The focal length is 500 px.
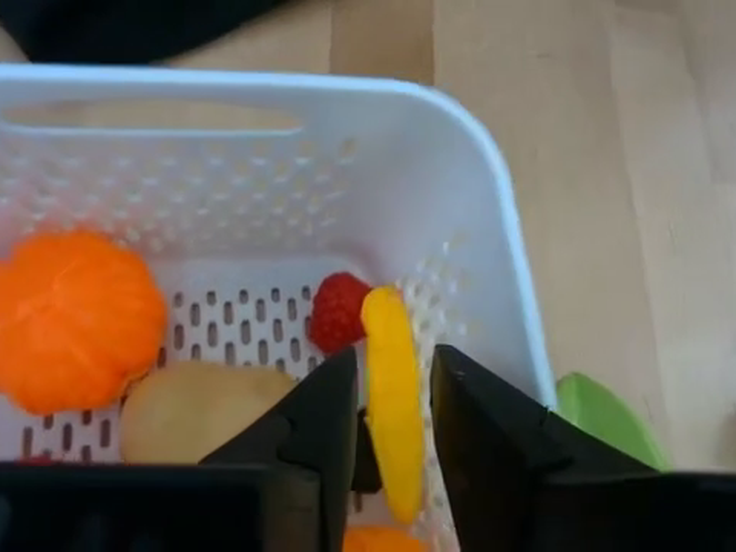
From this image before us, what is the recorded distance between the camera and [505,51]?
0.235 metres

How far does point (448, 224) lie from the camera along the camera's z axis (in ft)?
0.417

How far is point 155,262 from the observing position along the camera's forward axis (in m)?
0.163

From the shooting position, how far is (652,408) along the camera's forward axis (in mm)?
197

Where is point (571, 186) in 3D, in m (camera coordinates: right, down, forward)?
(0.089, -0.039, 0.220)

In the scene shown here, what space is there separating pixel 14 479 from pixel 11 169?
4.10 inches

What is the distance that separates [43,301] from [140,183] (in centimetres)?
3.8

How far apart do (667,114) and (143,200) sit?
0.801 ft

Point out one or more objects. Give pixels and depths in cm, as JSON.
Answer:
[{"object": "small red berry", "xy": [338, 312], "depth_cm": 15.8}]

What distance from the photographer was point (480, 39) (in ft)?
0.766

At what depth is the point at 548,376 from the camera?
0.098 m

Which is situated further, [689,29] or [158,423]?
[689,29]

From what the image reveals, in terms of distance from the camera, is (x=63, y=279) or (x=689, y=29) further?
(x=689, y=29)

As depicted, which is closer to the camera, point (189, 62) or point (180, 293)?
point (180, 293)

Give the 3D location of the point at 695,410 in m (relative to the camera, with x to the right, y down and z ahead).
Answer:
(0.131, 0.054, 0.202)

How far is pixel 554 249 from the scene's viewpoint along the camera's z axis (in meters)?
0.209

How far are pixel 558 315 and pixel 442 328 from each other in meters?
0.087

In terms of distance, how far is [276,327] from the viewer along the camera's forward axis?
0.562 feet
